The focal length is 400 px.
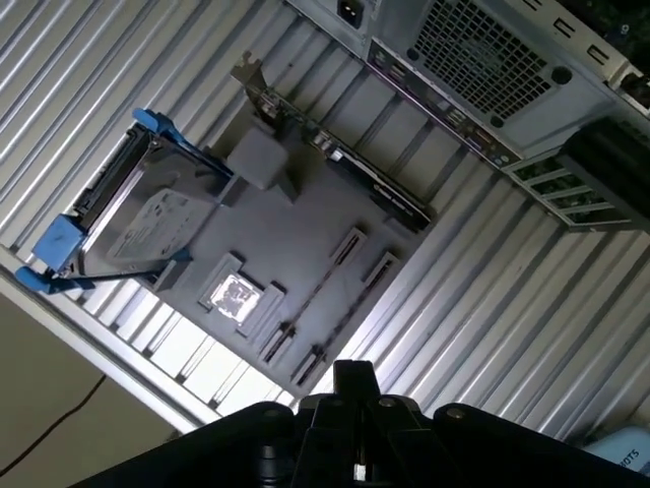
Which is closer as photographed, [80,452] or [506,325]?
[506,325]

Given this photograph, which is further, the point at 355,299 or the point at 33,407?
the point at 33,407

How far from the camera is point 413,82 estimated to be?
335 millimetres

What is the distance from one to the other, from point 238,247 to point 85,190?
15.8 cm

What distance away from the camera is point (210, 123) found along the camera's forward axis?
1.222 feet

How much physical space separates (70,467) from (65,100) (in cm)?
123.8

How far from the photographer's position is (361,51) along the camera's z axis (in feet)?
1.183

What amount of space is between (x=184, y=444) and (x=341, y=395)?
0.156 ft

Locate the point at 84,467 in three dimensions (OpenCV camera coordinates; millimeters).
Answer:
(-715, 649, 1178)

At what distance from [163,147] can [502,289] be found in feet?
1.024

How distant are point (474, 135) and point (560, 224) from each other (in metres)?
0.124

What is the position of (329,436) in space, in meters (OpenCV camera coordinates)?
(0.001, 0.043, 0.092)

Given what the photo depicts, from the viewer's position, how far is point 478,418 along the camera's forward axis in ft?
0.351

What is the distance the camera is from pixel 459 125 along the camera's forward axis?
34.4 cm

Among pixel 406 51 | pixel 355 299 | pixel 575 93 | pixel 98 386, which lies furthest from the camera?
pixel 98 386

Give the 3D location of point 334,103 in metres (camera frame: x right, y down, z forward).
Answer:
(0.008, -0.135, 0.373)

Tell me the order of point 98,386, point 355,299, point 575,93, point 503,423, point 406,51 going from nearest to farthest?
point 503,423
point 575,93
point 406,51
point 355,299
point 98,386

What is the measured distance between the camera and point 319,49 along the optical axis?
37.2 centimetres

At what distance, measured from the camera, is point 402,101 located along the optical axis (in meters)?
0.373

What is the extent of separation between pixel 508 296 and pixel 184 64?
0.372 m

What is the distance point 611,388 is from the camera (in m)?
0.377

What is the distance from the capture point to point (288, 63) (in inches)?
14.65

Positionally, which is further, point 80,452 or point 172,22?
point 80,452
